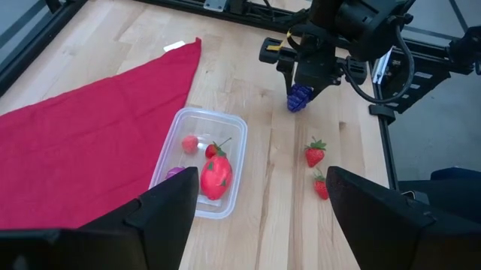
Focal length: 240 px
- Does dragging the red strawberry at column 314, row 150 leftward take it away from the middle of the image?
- no
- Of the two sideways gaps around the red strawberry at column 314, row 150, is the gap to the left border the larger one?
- yes
